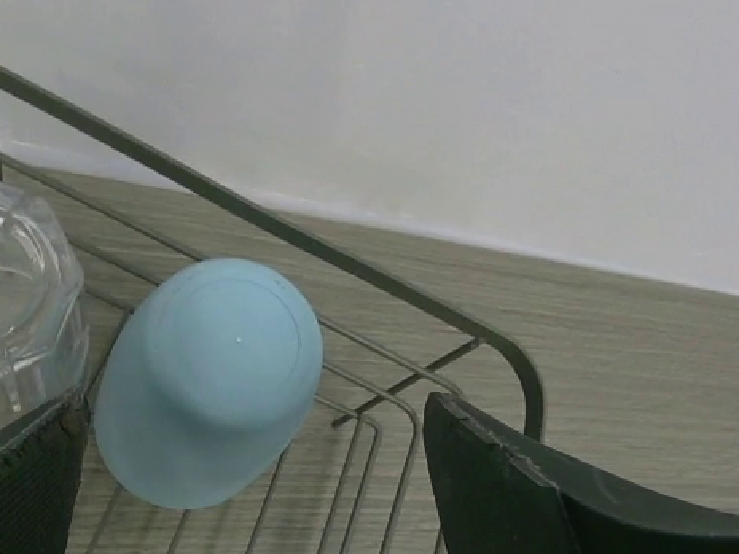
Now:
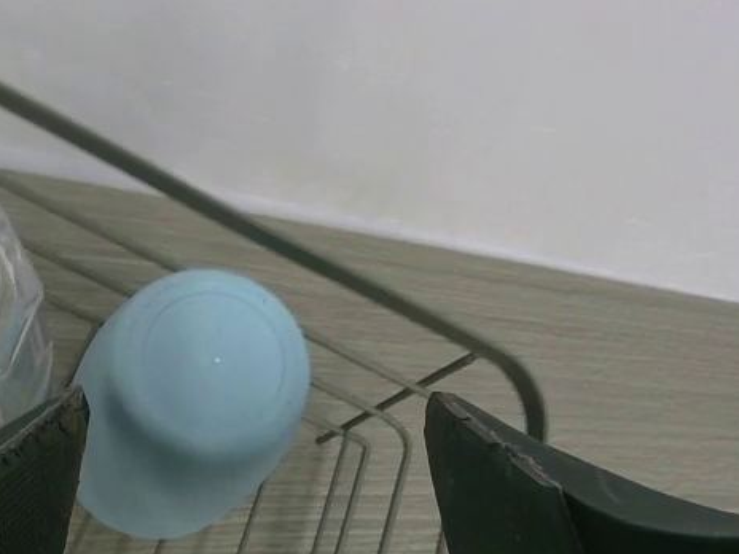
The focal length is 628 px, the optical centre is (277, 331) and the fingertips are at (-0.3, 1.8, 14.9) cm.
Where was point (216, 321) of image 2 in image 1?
[239, 305]
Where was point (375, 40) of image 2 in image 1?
[387, 45]
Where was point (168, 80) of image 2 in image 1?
[195, 84]
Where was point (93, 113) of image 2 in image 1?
[127, 116]
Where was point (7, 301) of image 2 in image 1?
[51, 287]
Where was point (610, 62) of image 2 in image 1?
[611, 65]
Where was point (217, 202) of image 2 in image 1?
[242, 199]
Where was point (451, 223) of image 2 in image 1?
[465, 219]
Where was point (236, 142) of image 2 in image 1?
[259, 142]
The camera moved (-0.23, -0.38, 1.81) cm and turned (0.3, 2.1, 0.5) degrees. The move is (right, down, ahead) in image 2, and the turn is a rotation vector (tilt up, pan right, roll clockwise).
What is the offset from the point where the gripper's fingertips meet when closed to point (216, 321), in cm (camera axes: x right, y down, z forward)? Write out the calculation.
In image 1: (239, 305)
Lens distortion: small
With the camera's turn undone = (239, 305) rotated by (-0.3, -2.1, -0.5) degrees = (216, 309)
Parallax in y = 309 - 321 = -12 px
Pixels from centre = 309 - 331 = -22 px
Depth = (focal length × move down - pixels from centre × move ahead) / parallax = (628 × (-0.38) - (-22) × 1.81) / (-12) = (-238.64 - (-39.82)) / (-12) = -198.82 / (-12) = 16.6 cm
Right of the camera = (x - centre x) × depth / focal length = (216 - 277) × 16.6 / 628 = -1.6 cm
Down from the camera = (y - centre y) × depth / focal length = (321 - 331) × 16.6 / 628 = -0.3 cm
From the fingertips = (right, down, depth) - fingertips = (-1.6, -0.3, 16.6) - (-0.3, 1.8, 14.9) = (-1.3, -2.1, 1.7) cm
Between the fingers? no
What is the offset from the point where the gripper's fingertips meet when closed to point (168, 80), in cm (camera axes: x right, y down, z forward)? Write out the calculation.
In image 1: (195, 84)
Lens distortion: small
With the camera's turn undone = (195, 84) rotated by (-0.3, -2.1, -0.5) degrees = (170, 87)
Parallax in y = 87 - 80 = 7 px, too small to triangulate
Depth by eye ≈ 26.2 cm
Right of the camera = (x - centre x) × depth / focal length = (168 - 277) × 26.2 / 628 = -4.5 cm
Down from the camera = (y - centre y) × depth / focal length = (80 - 331) × 26.2 / 628 = -10.5 cm
From the fingertips = (right, down, depth) - fingertips = (-4.5, -10.5, 26.2) - (-0.3, 1.8, 14.9) = (-4.2, -12.3, 11.3) cm
Between the fingers? no
